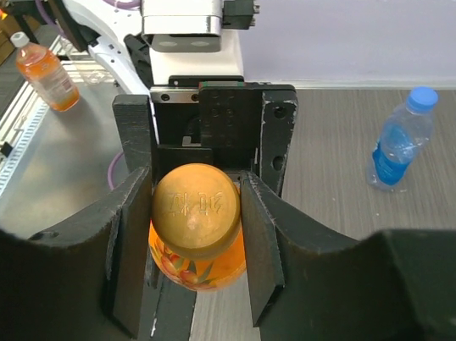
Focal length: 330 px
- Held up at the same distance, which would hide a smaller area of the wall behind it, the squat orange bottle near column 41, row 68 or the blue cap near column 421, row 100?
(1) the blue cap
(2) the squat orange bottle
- 1
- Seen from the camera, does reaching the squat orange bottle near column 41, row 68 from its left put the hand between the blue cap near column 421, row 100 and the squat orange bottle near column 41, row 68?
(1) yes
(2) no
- 2
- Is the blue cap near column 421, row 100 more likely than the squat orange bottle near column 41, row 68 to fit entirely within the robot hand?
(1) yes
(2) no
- 1
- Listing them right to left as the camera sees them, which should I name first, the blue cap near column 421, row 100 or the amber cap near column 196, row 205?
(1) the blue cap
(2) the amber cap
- 1
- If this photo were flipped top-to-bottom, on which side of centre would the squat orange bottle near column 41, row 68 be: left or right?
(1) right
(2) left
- 2
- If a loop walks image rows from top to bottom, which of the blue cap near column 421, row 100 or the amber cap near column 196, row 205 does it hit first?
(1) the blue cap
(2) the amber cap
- 1
